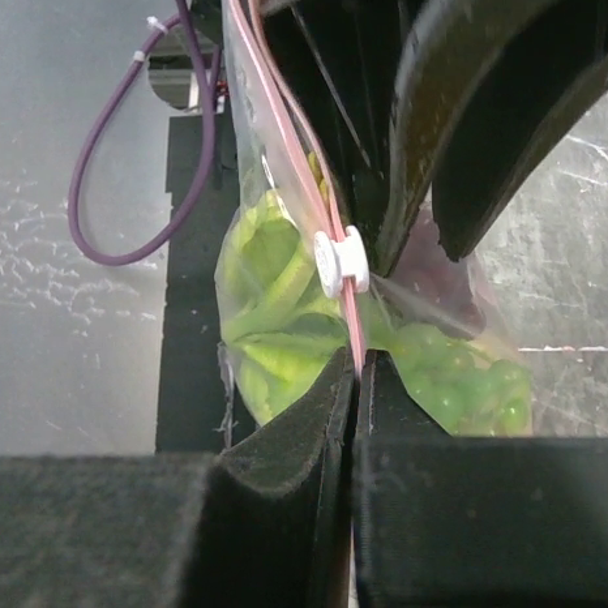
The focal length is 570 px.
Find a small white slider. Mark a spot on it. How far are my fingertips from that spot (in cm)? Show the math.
Where the fingertips would meet: pixel (365, 363), depth ≈ 14.9 cm
Small white slider: pixel (341, 256), depth ≈ 13.6 cm
Forward = object depth - fingertip depth = 13.6 - 14.9 = -1.3 cm
Right of the fingertips ≈ -0.5 cm
Down from the fingertips ≈ -2.7 cm
Total distance = sqrt(forward^2 + right^2 + down^2) = sqrt((-1.3)^2 + (-0.5)^2 + (-2.7)^2) = 3.0 cm
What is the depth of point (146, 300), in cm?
43.1
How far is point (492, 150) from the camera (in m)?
0.156
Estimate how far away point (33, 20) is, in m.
0.481
